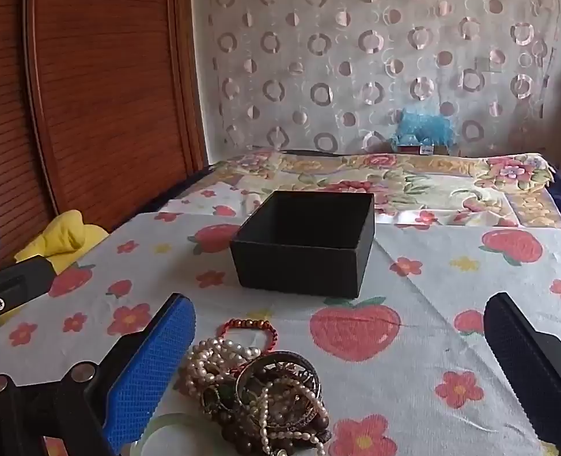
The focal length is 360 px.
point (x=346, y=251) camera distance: 12 inches
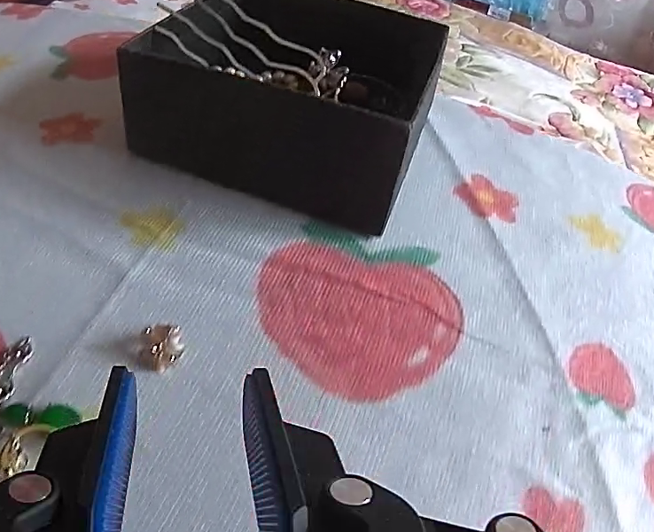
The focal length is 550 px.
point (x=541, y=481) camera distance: 7 inches
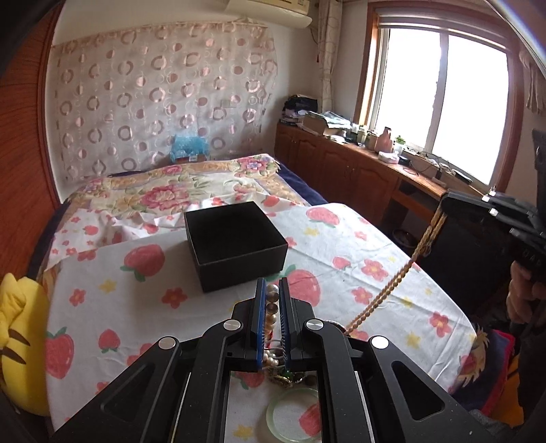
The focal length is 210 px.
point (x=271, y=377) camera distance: 7 inches
